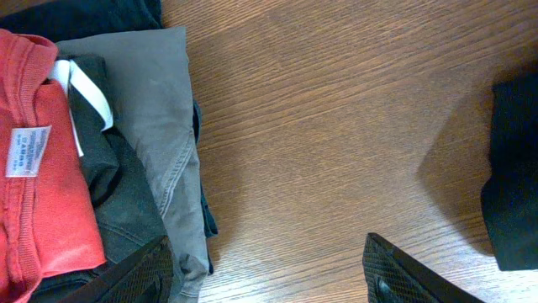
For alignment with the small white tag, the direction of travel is left.
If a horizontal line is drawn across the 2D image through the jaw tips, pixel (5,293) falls below it.
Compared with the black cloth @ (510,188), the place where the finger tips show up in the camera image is lower.
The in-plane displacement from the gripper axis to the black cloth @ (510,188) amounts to 19.1 centimetres right and 4.7 centimetres down.
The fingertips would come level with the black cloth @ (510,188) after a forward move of 10.9 centimetres.
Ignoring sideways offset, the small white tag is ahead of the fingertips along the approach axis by 9.7 centimetres.
